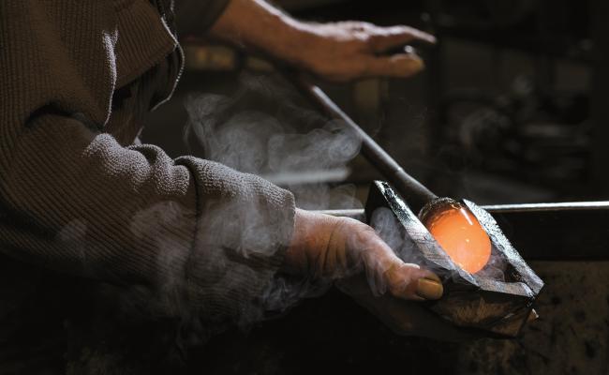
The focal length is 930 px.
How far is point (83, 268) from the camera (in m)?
0.741
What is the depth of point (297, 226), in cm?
77.2
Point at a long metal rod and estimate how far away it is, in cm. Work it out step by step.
Location: (373, 150)
Edge pixels: (294, 79), (425, 202)
Span in the image = √((425 - 294)² + (202 - 79)²) = 180 px
Physical span ≈ 19.1 cm
Distance from the camera = focal length × physical span / span in the image = 930 × 19.1 / 180 = 98.7 cm
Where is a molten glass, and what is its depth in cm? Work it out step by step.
Location: (458, 234)
Edge pixels: (434, 204), (484, 264)
Span in the image = √((484 - 434)² + (264 - 204)²) = 78 px
Physical span ≈ 6.9 cm
Distance from the camera = focal length × physical span / span in the image = 930 × 6.9 / 78 = 82.3 cm
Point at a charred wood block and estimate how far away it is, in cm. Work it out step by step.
Location: (465, 290)
Edge pixels: (369, 194), (527, 318)
Span in the image = √((527 - 369)² + (318 - 194)²) = 201 px
Physical span ≈ 15.5 cm
Distance from the camera = focal length × physical span / span in the image = 930 × 15.5 / 201 = 71.7 cm
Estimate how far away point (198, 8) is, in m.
1.180
